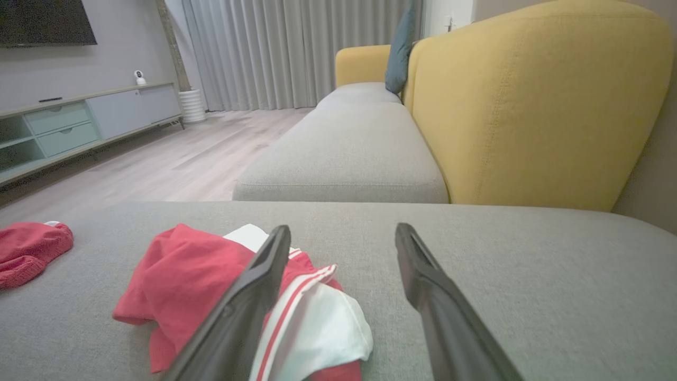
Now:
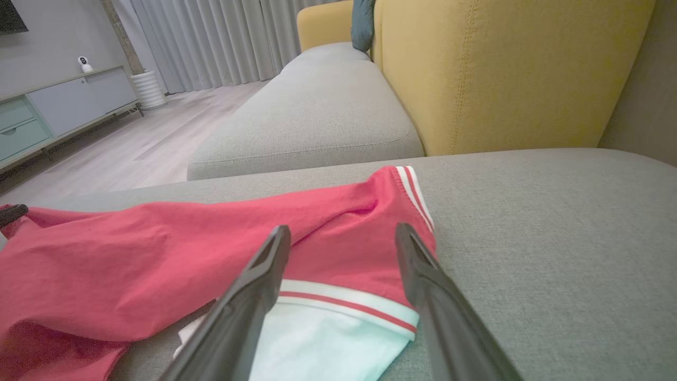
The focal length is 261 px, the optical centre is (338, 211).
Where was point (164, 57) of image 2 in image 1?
[210, 78]
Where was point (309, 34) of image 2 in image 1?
[345, 72]
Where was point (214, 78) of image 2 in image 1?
[252, 101]
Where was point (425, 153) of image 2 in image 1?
[450, 199]
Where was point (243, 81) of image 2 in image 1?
[278, 107]
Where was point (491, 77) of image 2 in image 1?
[515, 141]
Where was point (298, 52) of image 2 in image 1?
[333, 86]
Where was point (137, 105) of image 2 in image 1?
[180, 118]
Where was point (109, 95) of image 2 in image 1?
[157, 107]
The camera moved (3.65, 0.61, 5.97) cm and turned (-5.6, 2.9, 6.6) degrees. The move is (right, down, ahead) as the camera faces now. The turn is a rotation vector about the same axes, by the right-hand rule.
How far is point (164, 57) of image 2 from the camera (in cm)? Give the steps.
In image 1: (210, 78)
Lens distortion: small
With the camera's turn undone = (210, 78) rotated by (5.6, -2.9, -6.6) degrees = (168, 58)
Disparity in x = 168 - 164 = 4 px, too small to triangulate
Depth: about 331.7 cm
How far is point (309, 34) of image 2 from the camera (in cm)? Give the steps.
In image 1: (345, 72)
Lens distortion: small
With the camera's turn undone = (345, 72) rotated by (5.6, -2.9, -6.6) degrees = (313, 38)
Disparity in x = 313 - 309 = 4 px, too small to triangulate
Depth: about 242.1 cm
